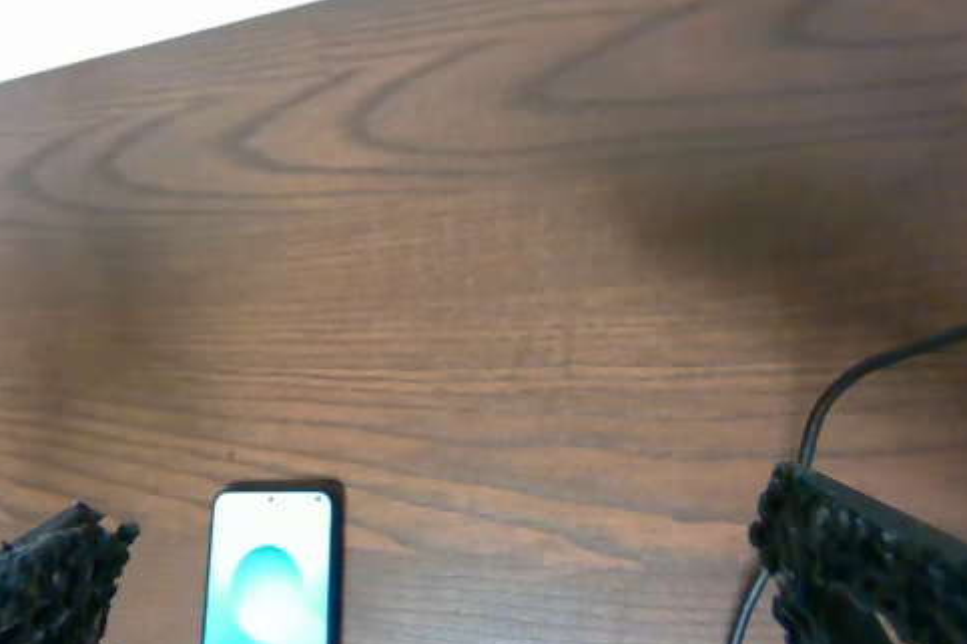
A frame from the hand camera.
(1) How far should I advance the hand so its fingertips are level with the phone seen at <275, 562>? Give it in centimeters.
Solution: 17.3 centimeters
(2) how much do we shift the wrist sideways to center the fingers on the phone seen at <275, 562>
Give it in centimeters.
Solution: left: 6.9 centimeters
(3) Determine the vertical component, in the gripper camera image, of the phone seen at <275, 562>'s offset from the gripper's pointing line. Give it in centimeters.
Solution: down: 18.2 centimeters
